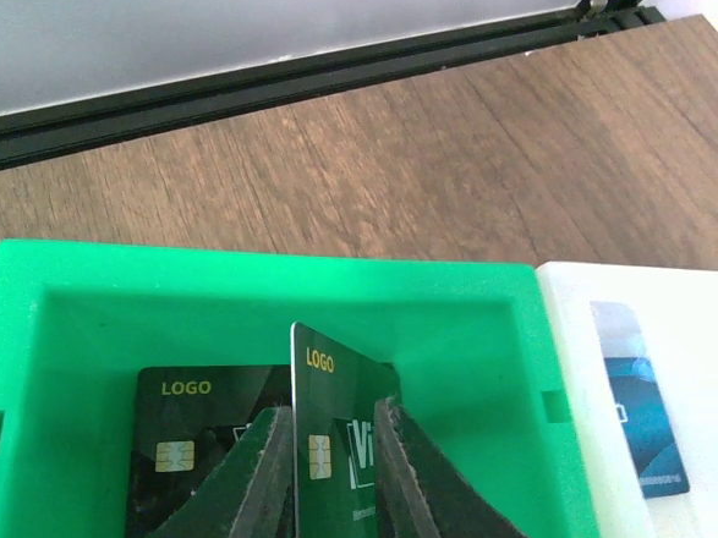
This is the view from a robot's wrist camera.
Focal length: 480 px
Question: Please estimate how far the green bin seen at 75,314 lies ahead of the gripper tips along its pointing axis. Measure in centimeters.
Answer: 1.3

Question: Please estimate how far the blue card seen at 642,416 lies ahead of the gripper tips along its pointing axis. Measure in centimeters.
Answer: 7.8

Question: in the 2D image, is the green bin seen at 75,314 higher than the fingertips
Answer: Yep

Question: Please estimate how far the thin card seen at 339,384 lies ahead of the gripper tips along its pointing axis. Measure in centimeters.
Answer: 2.5

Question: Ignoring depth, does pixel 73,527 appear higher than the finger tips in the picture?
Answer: Nope

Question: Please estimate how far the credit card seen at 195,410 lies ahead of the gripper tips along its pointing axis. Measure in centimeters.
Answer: 4.6

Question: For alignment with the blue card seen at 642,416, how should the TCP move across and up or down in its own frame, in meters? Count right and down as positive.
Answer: [+0.127, +0.068]

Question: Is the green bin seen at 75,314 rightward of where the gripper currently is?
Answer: Nope

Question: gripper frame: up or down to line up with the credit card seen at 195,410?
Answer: down

